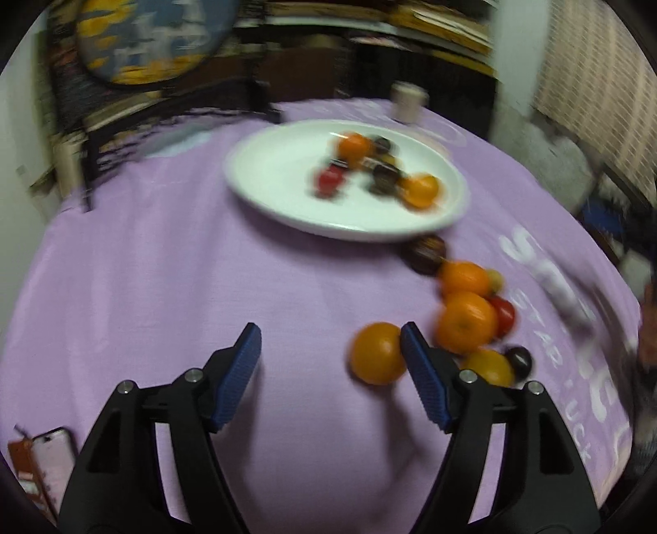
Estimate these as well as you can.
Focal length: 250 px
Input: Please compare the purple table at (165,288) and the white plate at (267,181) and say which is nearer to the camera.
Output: The purple table is closest.
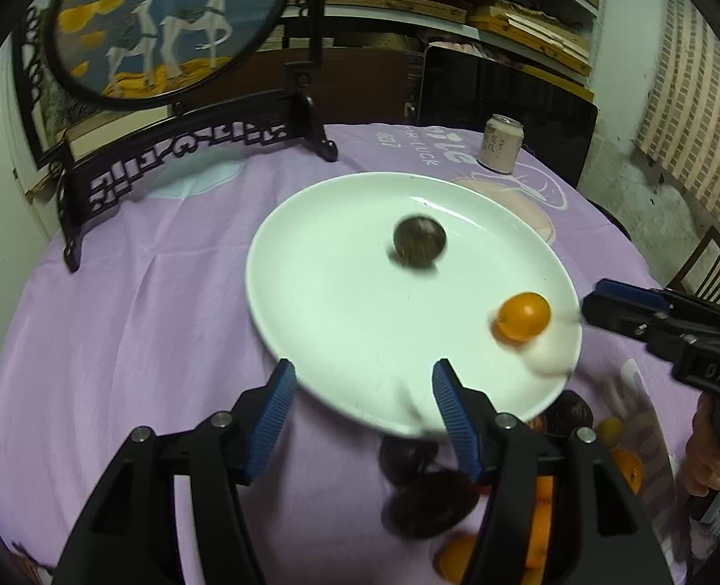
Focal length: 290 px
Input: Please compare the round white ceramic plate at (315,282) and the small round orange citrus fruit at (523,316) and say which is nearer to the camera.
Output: The small round orange citrus fruit is closest.
